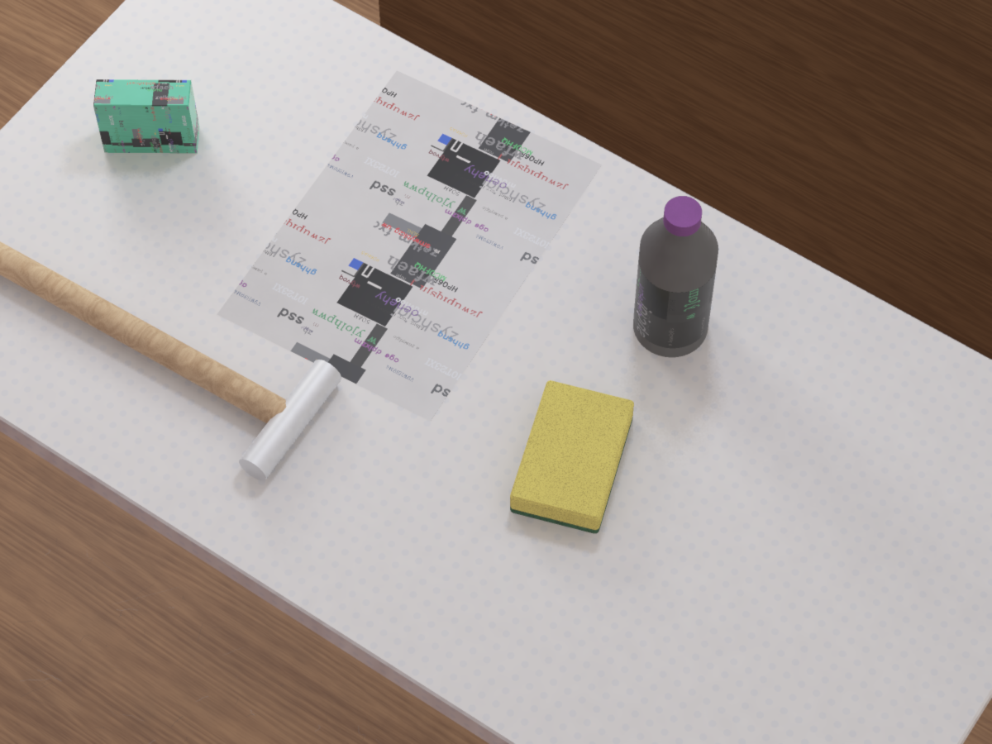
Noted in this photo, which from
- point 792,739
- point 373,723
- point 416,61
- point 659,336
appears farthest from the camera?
point 373,723

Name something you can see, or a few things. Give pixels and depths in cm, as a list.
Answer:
- bottle [675, 280]: 196.1 cm
- sponge [572, 456]: 198.5 cm

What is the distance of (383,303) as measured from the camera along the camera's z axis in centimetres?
209.1

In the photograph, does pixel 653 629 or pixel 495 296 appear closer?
pixel 653 629

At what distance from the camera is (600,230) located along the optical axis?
2.129m

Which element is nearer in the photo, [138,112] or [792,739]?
[792,739]

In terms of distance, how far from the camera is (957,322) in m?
2.565

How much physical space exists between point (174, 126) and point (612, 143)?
69.6 cm

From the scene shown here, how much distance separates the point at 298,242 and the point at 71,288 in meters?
0.199

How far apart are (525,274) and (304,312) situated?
0.627 feet

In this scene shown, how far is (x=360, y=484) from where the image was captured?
2003mm

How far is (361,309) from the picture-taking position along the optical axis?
208.8 cm

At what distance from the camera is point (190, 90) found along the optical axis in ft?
6.961

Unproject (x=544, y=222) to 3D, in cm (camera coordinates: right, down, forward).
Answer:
(4.2, -12.9, 213.2)

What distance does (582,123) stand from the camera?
106.54 inches

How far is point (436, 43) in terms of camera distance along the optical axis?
2761 millimetres

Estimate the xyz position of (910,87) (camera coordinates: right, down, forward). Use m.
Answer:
(0.390, -0.268, 2.317)

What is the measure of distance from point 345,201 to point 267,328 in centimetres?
14.4
